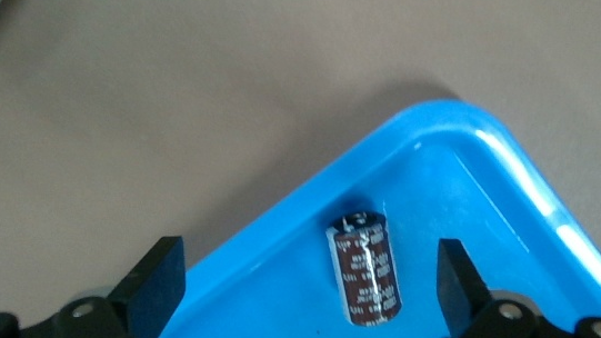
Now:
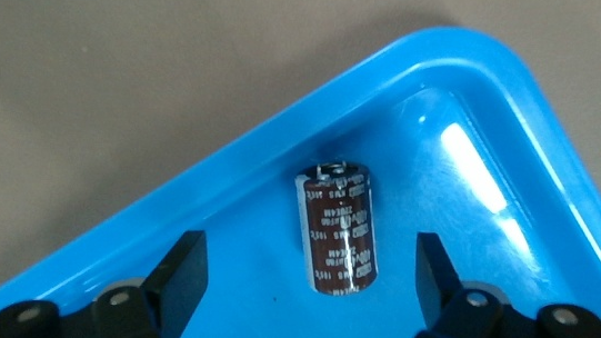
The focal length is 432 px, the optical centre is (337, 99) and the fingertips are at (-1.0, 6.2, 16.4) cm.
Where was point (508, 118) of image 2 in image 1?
[496, 167]
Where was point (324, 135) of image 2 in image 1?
[347, 195]
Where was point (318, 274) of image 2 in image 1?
[352, 309]
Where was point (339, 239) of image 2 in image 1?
[367, 279]
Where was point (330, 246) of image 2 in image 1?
[360, 285]
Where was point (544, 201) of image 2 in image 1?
[537, 233]
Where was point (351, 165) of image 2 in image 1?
[370, 214]
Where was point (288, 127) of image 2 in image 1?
[317, 193]
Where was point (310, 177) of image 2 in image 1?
[338, 229]
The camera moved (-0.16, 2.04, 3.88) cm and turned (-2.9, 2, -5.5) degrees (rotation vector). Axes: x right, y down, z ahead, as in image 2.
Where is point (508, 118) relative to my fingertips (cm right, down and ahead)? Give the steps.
Same point in image 1: (496, 167)
Lens distortion: small
Corrected for the turn = (496, 167) rotated by (2.9, -2, 5.5) degrees = (472, 158)
Disparity in y = 158 − 118 = 40 px
Pixels from centre = 158 − 99 = 59 px
Depth = (focal length × move down − pixels from centre × move ahead) ÷ disparity = (432 × 2.04 − 59 × 3.88) ÷ 40 = (881.28 − 228.92) ÷ 40 = 652.36 ÷ 40 = 16.3 cm
Right of the camera = (x − centre x) × depth ÷ focal length = (508 − 337) × 16.3 ÷ 432 = 6.5 cm
Down from the camera = (y − centre y) × depth ÷ focal length = (118 − 99) × 16.3 ÷ 432 = 0.7 cm
From the fingertips = (right, down, depth) − fingertips = (6.5, 0.7, 16.3) − (-1.0, 6.2, 16.4) = (7.5, -5.5, -0.1) cm
Between the fingers? no
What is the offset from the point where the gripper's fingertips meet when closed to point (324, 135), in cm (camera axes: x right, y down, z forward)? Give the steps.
Same point in image 1: (347, 195)
Lens distortion: small
Corrected for the turn = (347, 195) rotated by (2.9, -2, 5.5) degrees = (324, 172)
Disparity in y = 172 − 135 = 37 px
Pixels from centre = 172 − 99 = 73 px
Depth = (focal length × move down − pixels from centre × move ahead) ÷ disparity = (432 × 2.04 − 73 × 3.88) ÷ 37 = (881.28 − 283.24) ÷ 37 = 598.04 ÷ 37 = 16.2 cm
Right of the camera = (x − centre x) × depth ÷ focal length = (324 − 337) × 16.2 ÷ 432 = -0.5 cm
Down from the camera = (y − centre y) × depth ÷ focal length = (135 − 99) × 16.2 ÷ 432 = 1.3 cm
From the fingertips = (right, down, depth) − fingertips = (-0.5, 1.3, 16.2) − (-1.0, 6.2, 16.4) = (0.5, -4.9, -0.2) cm
Between the fingers? no
